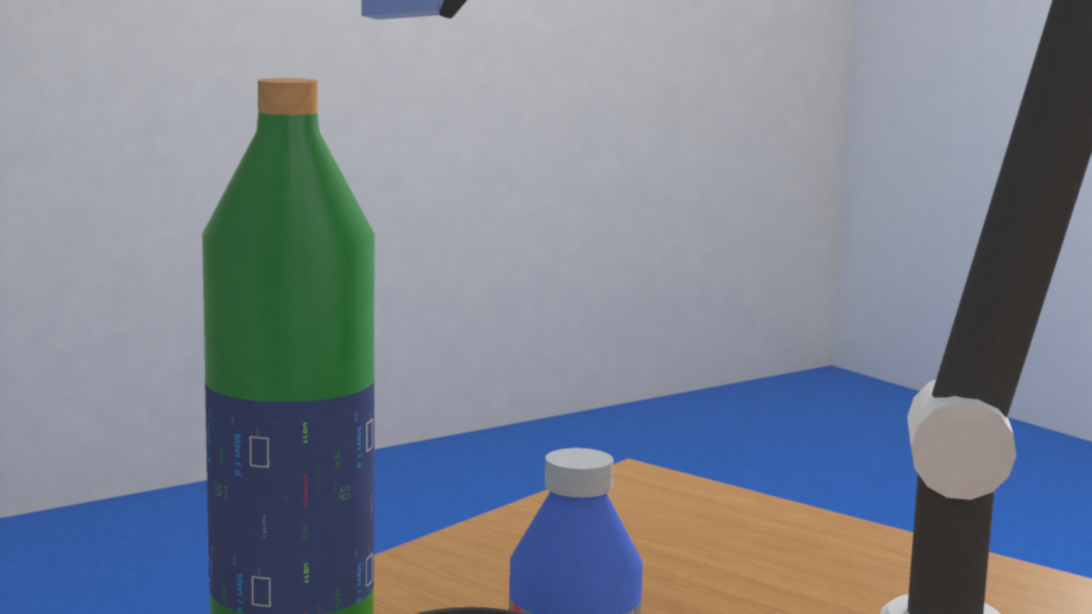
The z-distance from the camera to pixel (202, 555) is 346.9cm.
Relative to the camera, the bottle at (576, 545) sits at a depth of 70.9cm.
The z-distance from the camera to pixel (1056, 9) is 79.6cm.
The depth of pixel (955, 595) is 85.4cm.
In the real scene, the bottle at (576, 545) and pixel (955, 595) are separated by 25.3cm, point to point.
The Euclidean distance from pixel (489, 60) to pixel (543, 544) measures 358.4cm.
Taking depth into account, pixel (79, 158) and pixel (1056, 9) are 310.4cm apart.
Judging by eye, pixel (489, 60) is 421.7cm from the camera.
